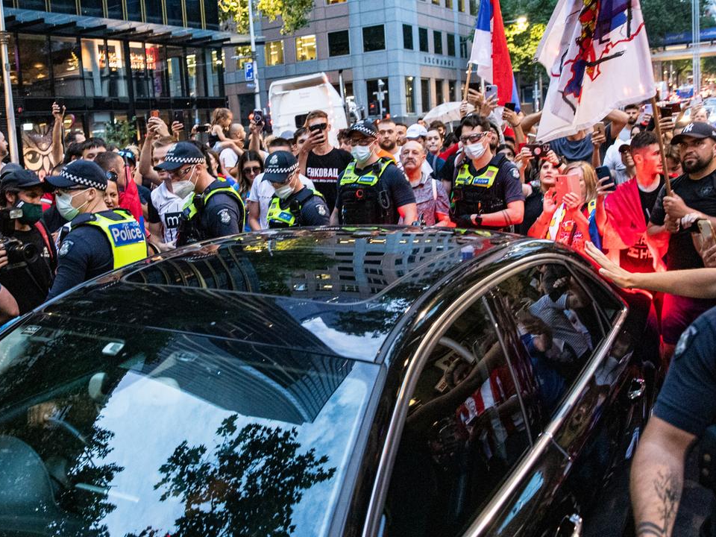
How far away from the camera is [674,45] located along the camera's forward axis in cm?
6309

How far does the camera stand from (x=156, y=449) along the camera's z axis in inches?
78.2

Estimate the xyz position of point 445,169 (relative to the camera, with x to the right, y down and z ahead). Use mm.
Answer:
(1023, -1156, 8825)

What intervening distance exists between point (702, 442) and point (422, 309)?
32.4 inches

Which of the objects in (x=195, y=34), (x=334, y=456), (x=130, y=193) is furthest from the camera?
(x=195, y=34)

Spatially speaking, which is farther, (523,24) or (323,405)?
(523,24)

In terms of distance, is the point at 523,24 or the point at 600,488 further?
the point at 523,24

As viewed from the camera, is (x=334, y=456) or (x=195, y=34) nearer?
(x=334, y=456)

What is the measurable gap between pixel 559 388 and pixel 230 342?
1.24 meters

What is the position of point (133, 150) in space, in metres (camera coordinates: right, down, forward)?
(-3.22, -1.69, 10.66)

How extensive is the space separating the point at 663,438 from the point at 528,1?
5081 cm

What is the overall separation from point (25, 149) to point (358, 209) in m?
5.30

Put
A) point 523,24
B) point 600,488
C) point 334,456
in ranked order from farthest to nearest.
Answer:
point 523,24 > point 600,488 > point 334,456

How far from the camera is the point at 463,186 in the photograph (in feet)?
23.1

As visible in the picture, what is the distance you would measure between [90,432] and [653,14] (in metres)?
57.3

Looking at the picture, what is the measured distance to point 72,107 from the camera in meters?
29.0

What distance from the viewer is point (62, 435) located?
215 centimetres

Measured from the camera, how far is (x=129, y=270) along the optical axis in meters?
2.84

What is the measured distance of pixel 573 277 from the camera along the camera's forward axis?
328cm

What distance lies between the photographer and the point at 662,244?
5216 millimetres

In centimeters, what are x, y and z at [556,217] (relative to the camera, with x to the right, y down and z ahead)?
(153, -40, 587)

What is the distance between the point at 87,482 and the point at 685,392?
1637 mm

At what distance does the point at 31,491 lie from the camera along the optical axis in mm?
2053
